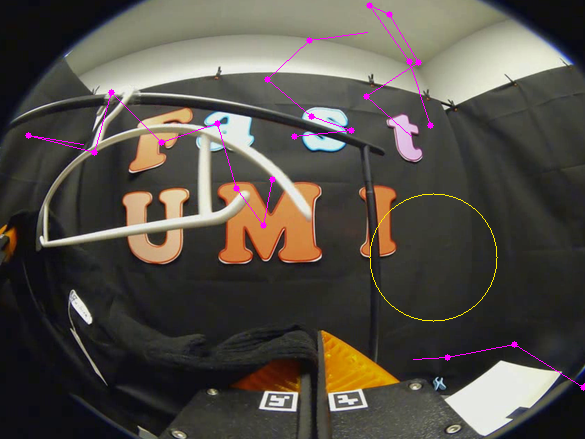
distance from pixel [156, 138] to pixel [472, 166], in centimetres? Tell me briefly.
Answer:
distance from pixel [156, 138] to pixel [472, 166] is roughly 159.0 cm
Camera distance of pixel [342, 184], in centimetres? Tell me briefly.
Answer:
The depth at pixel [342, 184] is 83.3 cm.
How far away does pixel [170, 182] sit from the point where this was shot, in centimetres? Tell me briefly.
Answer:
The distance from the camera to pixel [170, 182] is 78.7 cm.
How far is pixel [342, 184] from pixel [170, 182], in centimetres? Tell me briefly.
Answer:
The straight-line distance between pixel [342, 184] and pixel [170, 182] is 69.2 cm.
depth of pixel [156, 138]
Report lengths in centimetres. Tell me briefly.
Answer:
Pixel [156, 138] is at a depth of 79.3 cm.
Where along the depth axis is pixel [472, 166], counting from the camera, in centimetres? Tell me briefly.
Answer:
Looking through the camera, pixel [472, 166] is about 87.5 cm away.
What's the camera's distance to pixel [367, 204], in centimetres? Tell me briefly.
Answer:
From the lens, pixel [367, 204] is about 36.9 cm away.
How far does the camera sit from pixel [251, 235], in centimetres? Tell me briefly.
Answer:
The distance between the lens and pixel [251, 235] is 76.8 cm.
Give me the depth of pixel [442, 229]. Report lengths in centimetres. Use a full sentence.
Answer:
From the look of it, pixel [442, 229] is 83.2 cm from the camera.
